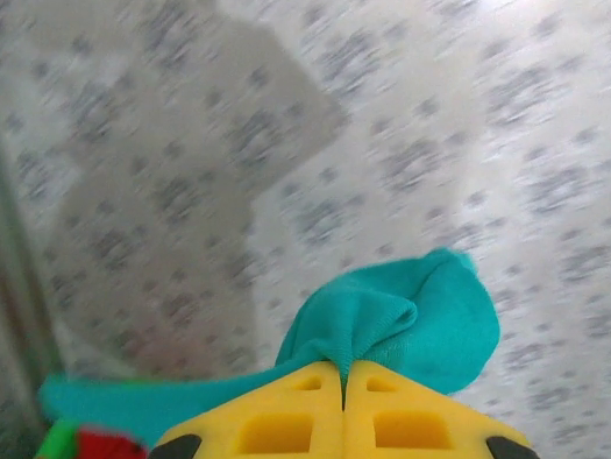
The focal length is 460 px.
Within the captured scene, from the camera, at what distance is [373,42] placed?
0.933ft

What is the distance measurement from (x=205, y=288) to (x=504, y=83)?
11.94 inches

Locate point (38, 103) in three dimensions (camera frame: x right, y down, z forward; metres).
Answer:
(-0.188, -0.090, 0.331)

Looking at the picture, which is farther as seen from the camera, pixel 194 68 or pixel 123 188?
pixel 123 188

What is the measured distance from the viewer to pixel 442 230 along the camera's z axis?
1.208 ft

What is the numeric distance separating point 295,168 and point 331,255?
8.9 centimetres

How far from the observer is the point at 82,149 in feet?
1.154

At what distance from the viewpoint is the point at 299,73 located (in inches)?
11.86

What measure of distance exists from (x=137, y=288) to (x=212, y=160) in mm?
165

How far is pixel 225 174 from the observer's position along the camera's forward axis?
0.354 m

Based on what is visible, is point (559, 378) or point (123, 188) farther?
point (559, 378)

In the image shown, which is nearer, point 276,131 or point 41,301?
point 276,131

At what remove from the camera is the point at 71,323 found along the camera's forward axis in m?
0.476

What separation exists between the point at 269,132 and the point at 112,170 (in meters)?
0.129

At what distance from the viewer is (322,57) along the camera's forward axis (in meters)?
0.293

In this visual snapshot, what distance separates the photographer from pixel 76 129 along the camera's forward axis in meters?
0.342

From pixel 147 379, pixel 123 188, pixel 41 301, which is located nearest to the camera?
pixel 123 188

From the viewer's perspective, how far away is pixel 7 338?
43.3 centimetres

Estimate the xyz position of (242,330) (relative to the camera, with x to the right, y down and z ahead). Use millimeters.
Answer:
(-62, 100, 462)

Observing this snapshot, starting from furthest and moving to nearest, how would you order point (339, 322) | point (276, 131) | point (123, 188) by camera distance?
point (123, 188)
point (276, 131)
point (339, 322)

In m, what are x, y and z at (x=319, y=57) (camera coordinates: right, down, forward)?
(0.009, -0.112, 0.294)

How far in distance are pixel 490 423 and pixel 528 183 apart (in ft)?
1.023

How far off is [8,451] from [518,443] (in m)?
0.558
